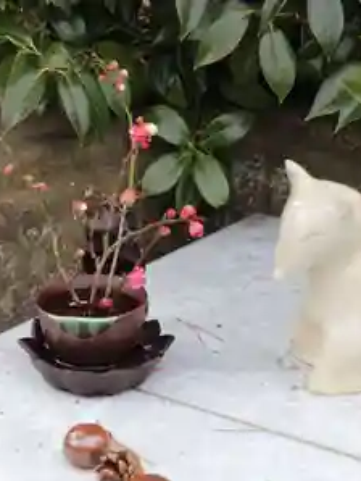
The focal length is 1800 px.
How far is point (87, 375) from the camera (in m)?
1.301
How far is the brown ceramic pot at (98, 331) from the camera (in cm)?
129.1
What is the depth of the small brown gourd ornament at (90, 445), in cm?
120.1
